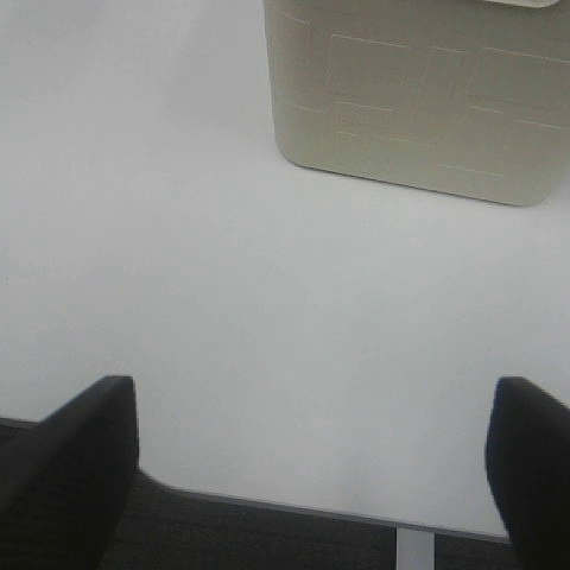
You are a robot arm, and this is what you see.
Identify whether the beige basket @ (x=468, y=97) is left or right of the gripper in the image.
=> right
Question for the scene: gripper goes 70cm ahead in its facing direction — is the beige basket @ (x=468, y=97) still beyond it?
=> no
